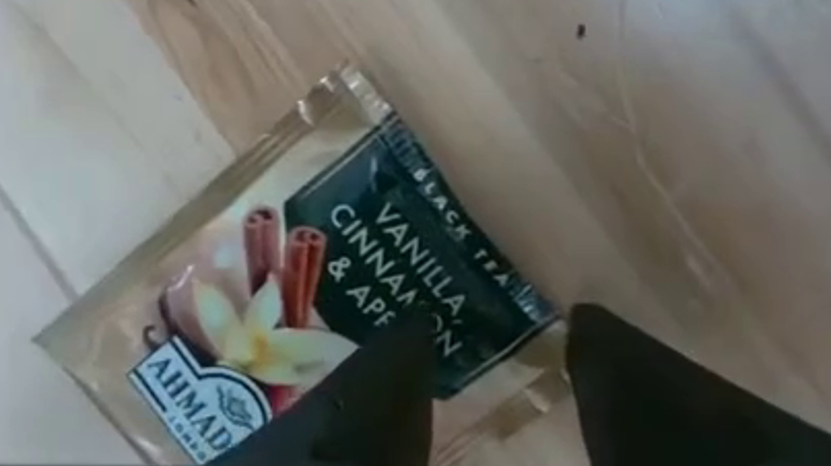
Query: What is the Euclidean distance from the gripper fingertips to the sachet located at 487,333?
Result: The Euclidean distance from the gripper fingertips to the sachet located at 487,333 is 1.1 cm.
